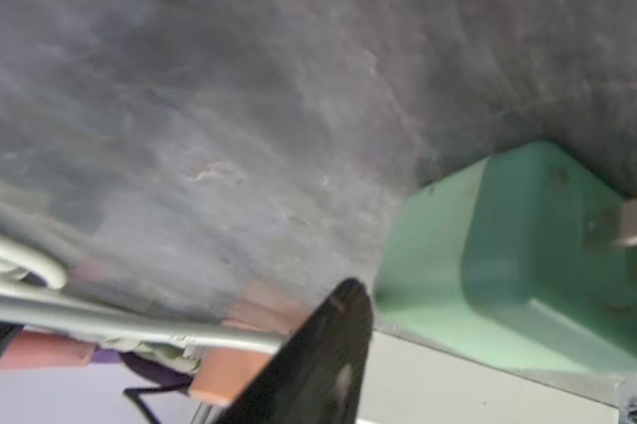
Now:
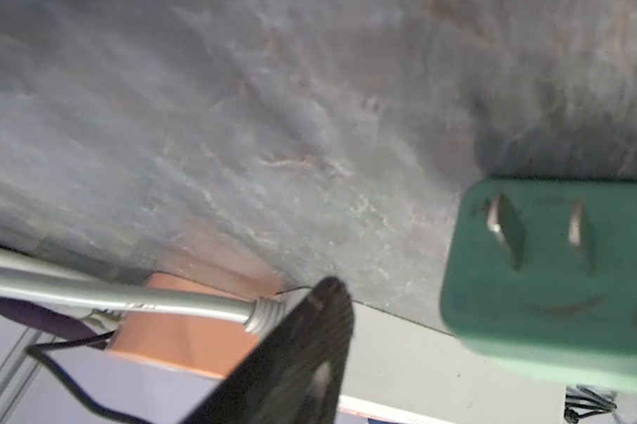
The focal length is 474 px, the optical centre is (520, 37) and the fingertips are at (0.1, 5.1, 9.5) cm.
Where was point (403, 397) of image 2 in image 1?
out of view
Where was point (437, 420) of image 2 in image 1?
out of view
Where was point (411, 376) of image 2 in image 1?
[433, 403]
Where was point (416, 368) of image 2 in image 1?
[439, 395]
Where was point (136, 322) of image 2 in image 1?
[208, 360]
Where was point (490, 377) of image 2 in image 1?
[520, 403]
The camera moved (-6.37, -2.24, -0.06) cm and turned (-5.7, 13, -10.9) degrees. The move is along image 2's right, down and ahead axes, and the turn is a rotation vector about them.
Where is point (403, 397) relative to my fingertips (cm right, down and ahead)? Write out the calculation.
Match in image 1: out of view, so can't triangulate
Estimated depth ≈ 20.1 cm
Right of the camera ≈ -5.0 cm
Down from the camera ≈ 14.3 cm
Offset = (right, down, depth) − fingertips = (-5.0, 14.3, 20.1) − (0.1, 5.1, 9.5) = (-5.1, 9.2, 10.6) cm
Would closing now pinch that exact spot? no
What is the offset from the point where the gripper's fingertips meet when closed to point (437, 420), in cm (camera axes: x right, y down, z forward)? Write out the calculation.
Match in image 1: out of view, so can't triangulate
Estimated depth ≈ 20.9 cm
Right of the camera ≈ -3.7 cm
Down from the camera ≈ 15.8 cm
Offset = (right, down, depth) − fingertips = (-3.7, 15.8, 20.9) − (0.1, 5.1, 9.5) = (-3.8, 10.7, 11.4) cm
Would closing now pinch that exact spot? no
